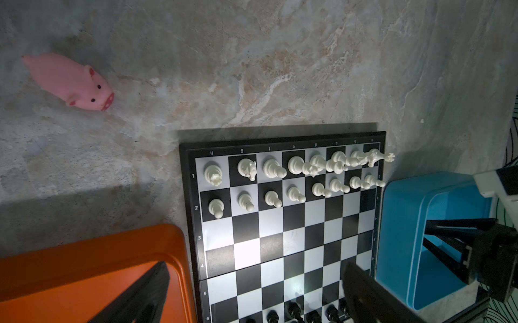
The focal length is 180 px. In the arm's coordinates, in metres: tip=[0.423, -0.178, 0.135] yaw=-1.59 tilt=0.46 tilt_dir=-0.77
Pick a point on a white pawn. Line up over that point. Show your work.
White pawn: at (216, 205)
Where the gripper would land: (222, 205)
Error right in the image: about -0.005 m
Error up in the image: about 0.001 m
Image right, in the arm's axes = (cos(yaw), sin(yaw)) = (cos(-1.59), sin(-1.59)) = (-0.019, -1.000)
Image up, in the arm's axes = (-sin(yaw), cos(yaw)) = (1.000, -0.019)
Move = error right * image right + error up * image up = -0.005 * (-0.019, -1.000) + 0.001 * (1.000, -0.019) = (0.001, 0.005) m
Goal = tip + move = (0.423, -0.178) + (0.001, 0.005) = (0.424, -0.173) m
Length of the move = sqrt(0.001^2 + 0.005^2) = 0.005 m
Lined up to begin with (within 0.02 m)? 0.005 < 0.02, so yes
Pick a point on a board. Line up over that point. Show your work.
Board: at (272, 256)
Where the gripper would land: (222, 205)
Error right in the image: about 0.062 m
Error up in the image: about -0.073 m
Image right, in the arm's axes = (cos(yaw), sin(yaw)) = (cos(-1.59), sin(-1.59)) = (-0.019, -1.000)
Image up, in the arm's axes = (-sin(yaw), cos(yaw)) = (1.000, -0.019)
Move = error right * image right + error up * image up = 0.062 * (-0.019, -1.000) + (-0.073) * (1.000, -0.019) = (-0.074, -0.061) m
Goal = tip + move = (0.423, -0.178) + (-0.074, -0.061) = (0.349, -0.239) m
Length of the move = sqrt((-0.074)^2 + (-0.061)^2) = 0.096 m
Lined up to begin with (within 0.02 m)? 0.096 >= 0.02, so no
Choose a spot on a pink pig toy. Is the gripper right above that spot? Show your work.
Pink pig toy: at (72, 81)
Where the gripper would land: (222, 205)
Error right in the image: about -0.108 m
Error up in the image: about 0.104 m
Image right, in the arm's axes = (cos(yaw), sin(yaw)) = (cos(-1.59), sin(-1.59)) = (-0.019, -1.000)
Image up, in the arm's axes = (-sin(yaw), cos(yaw)) = (1.000, -0.019)
Move = error right * image right + error up * image up = -0.108 * (-0.019, -1.000) + 0.104 * (1.000, -0.019) = (0.106, 0.106) m
Goal = tip + move = (0.423, -0.178) + (0.106, 0.106) = (0.529, -0.072) m
Length of the move = sqrt(0.106^2 + 0.106^2) = 0.150 m
Lined up (within 0.02 m)? 0.150 >= 0.02, so no
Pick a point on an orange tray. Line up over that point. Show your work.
Orange tray: at (60, 283)
Where the gripper would land: (222, 205)
Error right in the image: about -0.117 m
Error up in the image: about -0.028 m
Image right, in the arm's axes = (cos(yaw), sin(yaw)) = (cos(-1.59), sin(-1.59)) = (-0.019, -1.000)
Image up, in the arm's axes = (-sin(yaw), cos(yaw)) = (1.000, -0.019)
Move = error right * image right + error up * image up = -0.117 * (-0.019, -1.000) + (-0.028) * (1.000, -0.019) = (-0.026, 0.118) m
Goal = tip + move = (0.423, -0.178) + (-0.026, 0.118) = (0.397, -0.060) m
Length of the move = sqrt((-0.026)^2 + 0.118^2) = 0.121 m
Lined up to begin with (within 0.02 m)? 0.121 >= 0.02, so no
